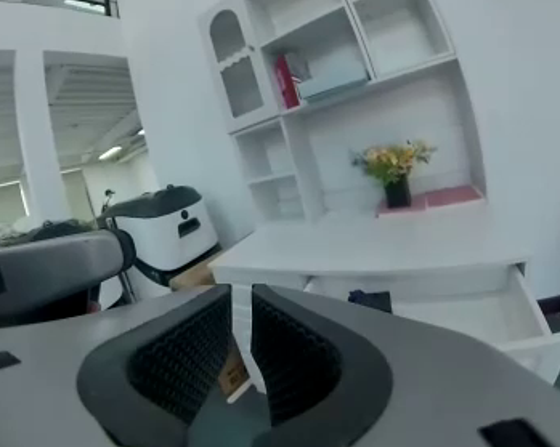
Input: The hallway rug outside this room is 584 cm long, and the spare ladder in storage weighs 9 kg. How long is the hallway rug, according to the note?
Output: The hallway rug is 584 cm long.
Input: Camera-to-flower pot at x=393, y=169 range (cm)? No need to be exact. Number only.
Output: 83
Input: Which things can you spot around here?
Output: I can see a white desk with an open drawer, shelves, a red book or binder, flowers in a dark vase, a white and black machine-like object and a gripper.
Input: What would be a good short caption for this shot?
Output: Gripper facing a white desk and shelves
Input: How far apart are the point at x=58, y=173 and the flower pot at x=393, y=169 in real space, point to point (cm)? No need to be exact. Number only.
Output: 191
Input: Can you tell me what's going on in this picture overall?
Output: A gripper with dark textured fingers reaches toward a white desk with an open drawer. Shelves rise above the desk, holding a few items, and a vase of flowers stands on the desktop. To the left there is a white and black machine-like object, with openings in the wall beyond it.
